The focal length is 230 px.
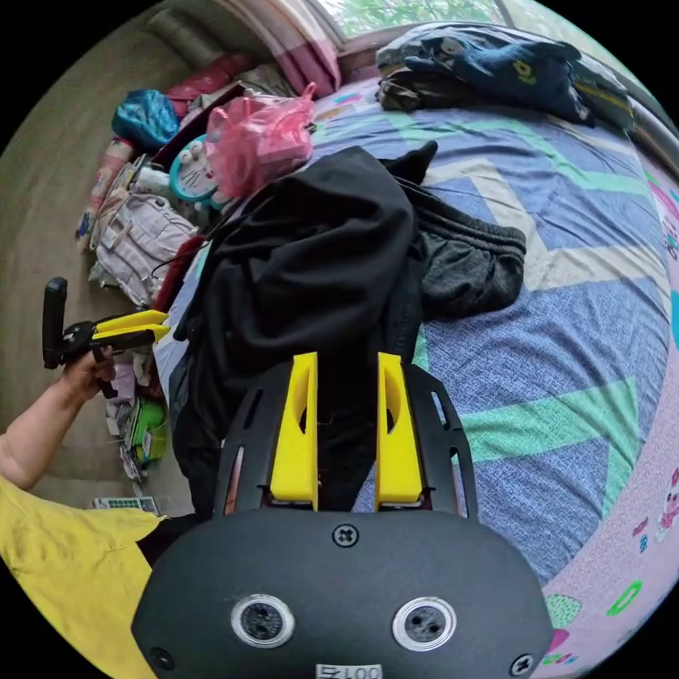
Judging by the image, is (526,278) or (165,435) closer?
(526,278)

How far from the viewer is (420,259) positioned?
0.678 feet

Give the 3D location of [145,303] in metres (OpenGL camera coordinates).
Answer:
(-0.645, 0.134, -0.594)

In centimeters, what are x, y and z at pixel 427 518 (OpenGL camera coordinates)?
(2.2, -4.3, -4.2)

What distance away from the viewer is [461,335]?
201 mm

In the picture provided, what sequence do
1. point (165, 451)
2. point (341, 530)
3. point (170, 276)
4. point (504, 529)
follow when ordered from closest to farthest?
point (341, 530) → point (504, 529) → point (170, 276) → point (165, 451)

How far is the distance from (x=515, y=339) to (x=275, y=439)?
217 millimetres

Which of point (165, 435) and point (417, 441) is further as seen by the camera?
point (165, 435)

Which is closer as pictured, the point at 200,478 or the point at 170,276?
the point at 200,478

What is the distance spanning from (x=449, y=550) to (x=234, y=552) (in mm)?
51

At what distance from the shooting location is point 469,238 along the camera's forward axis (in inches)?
8.06

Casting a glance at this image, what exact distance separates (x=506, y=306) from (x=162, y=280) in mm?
838

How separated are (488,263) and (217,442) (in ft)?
1.139

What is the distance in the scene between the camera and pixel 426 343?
0.702ft

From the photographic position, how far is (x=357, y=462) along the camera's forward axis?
7.41 inches

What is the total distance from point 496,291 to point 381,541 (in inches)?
8.69

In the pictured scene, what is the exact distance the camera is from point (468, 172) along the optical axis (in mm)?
261

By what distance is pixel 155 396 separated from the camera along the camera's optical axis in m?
1.551

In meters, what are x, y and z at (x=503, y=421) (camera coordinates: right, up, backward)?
(0.145, -0.069, -0.159)

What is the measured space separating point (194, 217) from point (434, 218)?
0.793 meters

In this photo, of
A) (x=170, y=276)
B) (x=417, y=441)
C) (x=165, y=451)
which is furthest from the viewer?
(x=165, y=451)

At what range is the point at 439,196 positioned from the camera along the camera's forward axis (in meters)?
0.269

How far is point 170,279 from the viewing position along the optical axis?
0.559m
